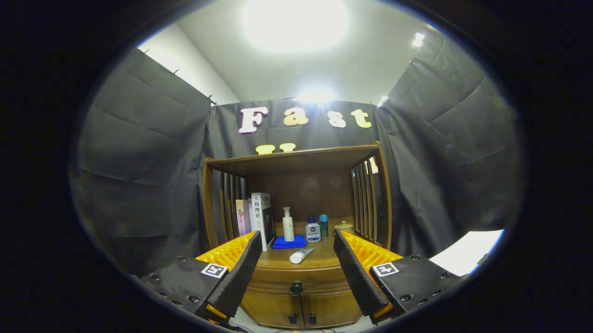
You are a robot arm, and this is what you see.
Q: What distance is the countertop stand upright books seen at (x=259, y=220) from the camera at, in cm?
A: 52.3
Q: How much more distant from the viewpoint is the small white bottle seen at (x=313, y=231) than the slatted hutch seen at (x=371, y=194), in cm?
A: 10.7
Q: What is the distance between the camera and the white pump bottle seen at (x=288, y=224), in cm?
A: 61.1
Q: Distance from camera: which is greater, the white tube seen at (x=300, y=255) or the surface at (x=363, y=170)?
A: surface at (x=363, y=170)
Q: Of the surface at (x=195, y=95) and the surface at (x=177, y=208), which lies nearer to the camera?
A: surface at (x=177, y=208)
Q: The surface at (x=420, y=215) closer than the surface at (x=279, y=120)? Return a boolean.
A: true
Q: Compared to the surface at (x=280, y=198), how much farther from the lens is the surface at (x=227, y=141), in cm?
A: 52.1
